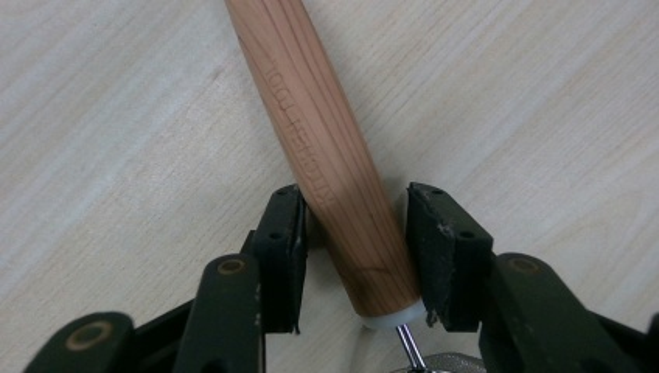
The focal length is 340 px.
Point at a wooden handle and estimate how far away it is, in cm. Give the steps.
Pixel: (324, 143)
Endpoints: (291, 165), (361, 134)
Apparent size = sqrt((361 - 291)^2 + (165 - 134)^2) = 77 px
Actual size: about 2.0 cm
Depth = focal length * actual size / apparent size = 340 * 2.0 / 77 = 8.8 cm
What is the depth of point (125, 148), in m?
0.11
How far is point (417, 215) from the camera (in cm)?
8.8
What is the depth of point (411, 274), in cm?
9.0
